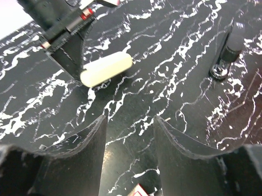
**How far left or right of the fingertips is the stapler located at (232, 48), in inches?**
6.8in to the right

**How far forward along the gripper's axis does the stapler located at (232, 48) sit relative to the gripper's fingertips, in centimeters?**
16.3cm

